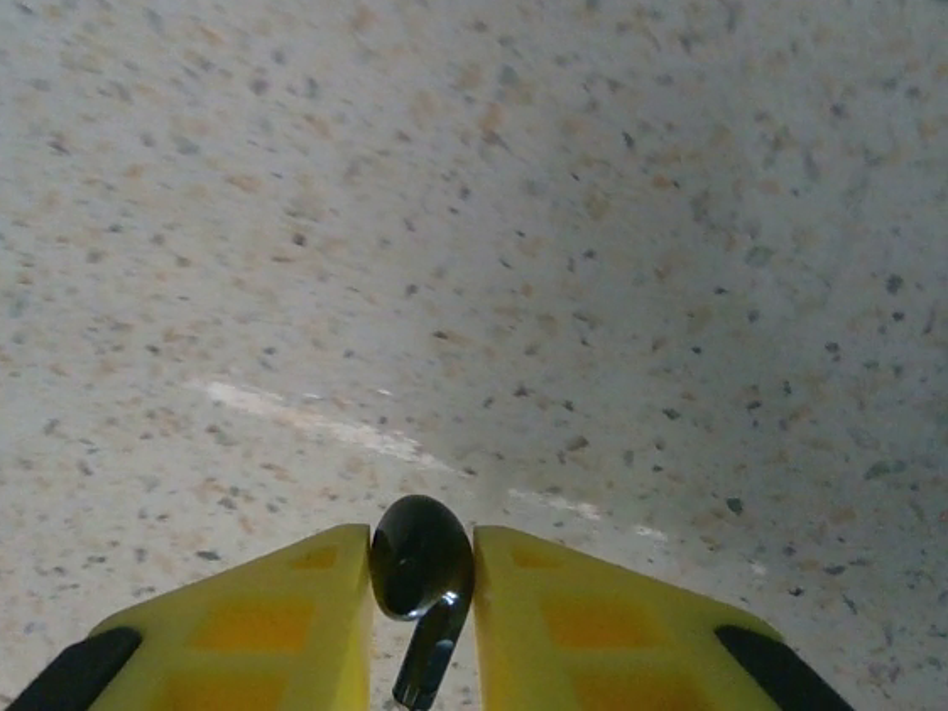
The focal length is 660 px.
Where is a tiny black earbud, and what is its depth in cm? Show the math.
Position in the image: (423, 561)
Endpoints: (377, 602), (470, 602)
Apparent span = 470 - 377 = 93 px
Actual span: about 1.2 cm
Distance from the camera = focal length * actual span / apparent span = 660 * 1.2 / 93 = 8.5 cm
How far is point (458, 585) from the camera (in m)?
0.082
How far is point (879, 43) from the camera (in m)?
0.086
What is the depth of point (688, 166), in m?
0.096
